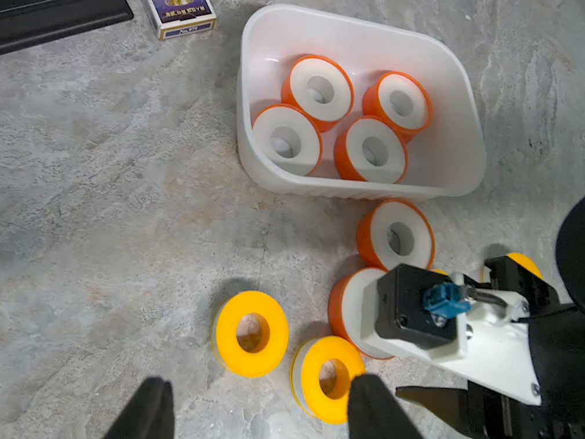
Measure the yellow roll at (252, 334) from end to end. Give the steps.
Physical size ≈ 6.0 cm
Edges: (212, 334), (288, 334)
Size in the image = 288 − 212 = 76 px
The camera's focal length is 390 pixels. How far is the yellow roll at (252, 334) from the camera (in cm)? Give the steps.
Distance = focal length × physical size ÷ size in the image = 390 × 6.0 ÷ 76 = 30.8 cm
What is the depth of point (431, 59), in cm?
42.8
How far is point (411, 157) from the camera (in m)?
0.427
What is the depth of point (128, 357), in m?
0.292
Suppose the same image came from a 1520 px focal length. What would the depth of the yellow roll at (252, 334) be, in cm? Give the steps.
Distance = focal length × physical size ÷ size in the image = 1520 × 6.0 ÷ 76 = 120.0 cm
